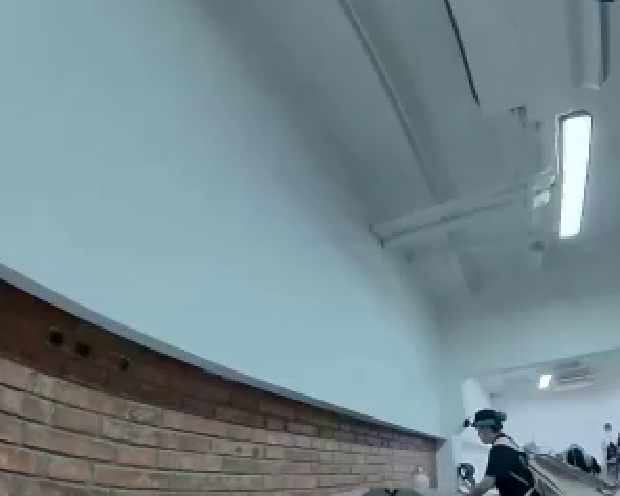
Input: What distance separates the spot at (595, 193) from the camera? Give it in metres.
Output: About 2.32 m
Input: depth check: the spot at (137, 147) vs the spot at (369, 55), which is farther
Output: The spot at (369, 55)
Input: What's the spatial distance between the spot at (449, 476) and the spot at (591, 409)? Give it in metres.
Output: About 3.16 m
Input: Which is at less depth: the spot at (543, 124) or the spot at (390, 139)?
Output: The spot at (543, 124)
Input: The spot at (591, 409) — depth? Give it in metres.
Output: About 3.18 m
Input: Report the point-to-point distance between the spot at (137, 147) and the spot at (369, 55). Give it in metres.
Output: About 1.42 m
